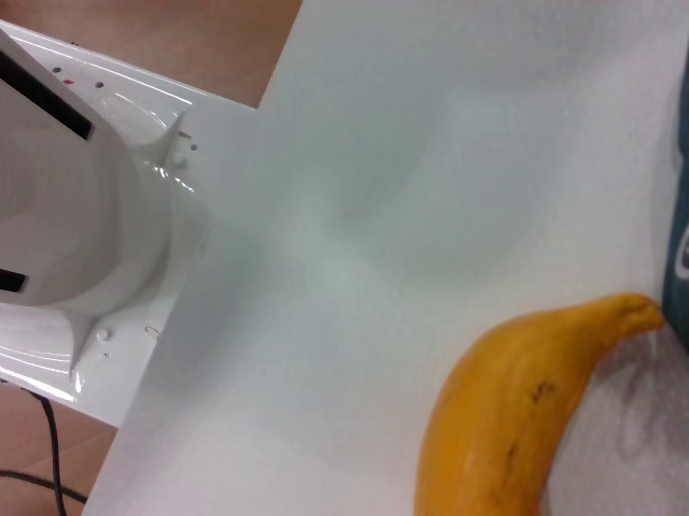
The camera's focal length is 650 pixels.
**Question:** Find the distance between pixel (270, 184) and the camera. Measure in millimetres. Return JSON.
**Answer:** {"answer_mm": 238}

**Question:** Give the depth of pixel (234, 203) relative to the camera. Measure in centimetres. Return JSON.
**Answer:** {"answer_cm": 23.8}

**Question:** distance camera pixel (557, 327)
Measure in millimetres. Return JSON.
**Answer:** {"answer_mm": 195}

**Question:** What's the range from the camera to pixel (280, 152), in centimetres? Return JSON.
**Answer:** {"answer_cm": 24.0}

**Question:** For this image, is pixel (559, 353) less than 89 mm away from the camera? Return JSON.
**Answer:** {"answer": false}

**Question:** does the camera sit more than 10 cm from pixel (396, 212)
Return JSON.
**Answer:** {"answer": true}

